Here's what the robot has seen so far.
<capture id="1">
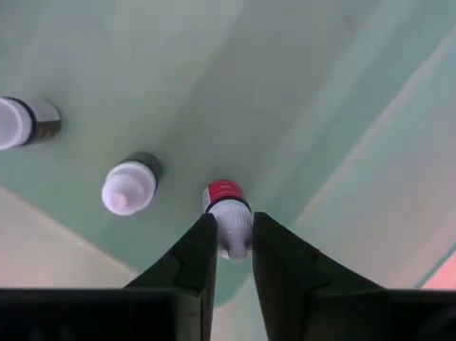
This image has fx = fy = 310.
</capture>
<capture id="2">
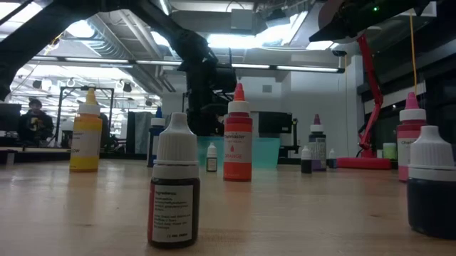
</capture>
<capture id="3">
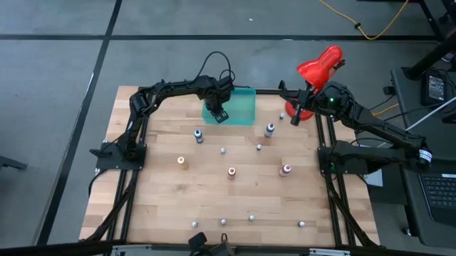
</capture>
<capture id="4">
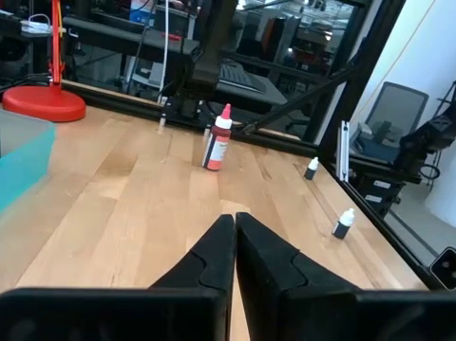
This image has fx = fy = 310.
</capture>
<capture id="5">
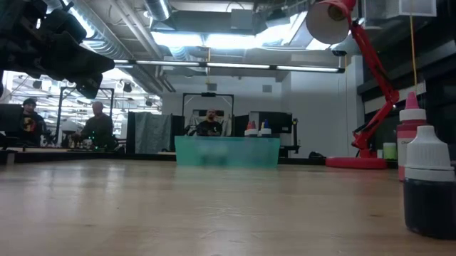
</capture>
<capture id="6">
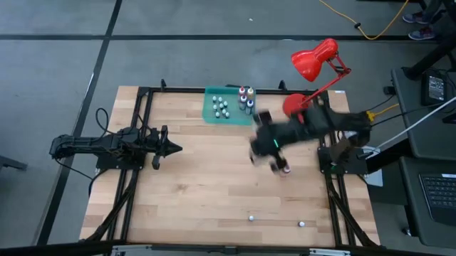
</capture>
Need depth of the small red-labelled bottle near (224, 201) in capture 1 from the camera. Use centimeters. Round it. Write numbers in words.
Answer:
eleven centimetres
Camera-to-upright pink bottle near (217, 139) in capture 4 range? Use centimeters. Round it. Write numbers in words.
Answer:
fifty-three centimetres
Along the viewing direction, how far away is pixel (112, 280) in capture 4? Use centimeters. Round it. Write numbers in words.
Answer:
twenty-seven centimetres
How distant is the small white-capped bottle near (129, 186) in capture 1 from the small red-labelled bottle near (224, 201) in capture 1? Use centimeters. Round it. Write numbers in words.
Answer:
three centimetres
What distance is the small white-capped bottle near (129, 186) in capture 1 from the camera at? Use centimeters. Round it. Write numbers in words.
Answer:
eleven centimetres
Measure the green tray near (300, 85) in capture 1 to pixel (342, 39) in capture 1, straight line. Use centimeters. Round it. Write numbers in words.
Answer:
three centimetres
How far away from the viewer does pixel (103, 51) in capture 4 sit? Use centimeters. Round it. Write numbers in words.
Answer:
one hundred eight centimetres
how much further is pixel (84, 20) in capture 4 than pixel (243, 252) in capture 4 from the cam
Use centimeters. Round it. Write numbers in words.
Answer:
ninety centimetres
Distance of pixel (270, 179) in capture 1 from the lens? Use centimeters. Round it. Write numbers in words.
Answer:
fifteen centimetres
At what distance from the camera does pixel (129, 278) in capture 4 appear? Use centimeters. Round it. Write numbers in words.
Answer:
twenty-eight centimetres
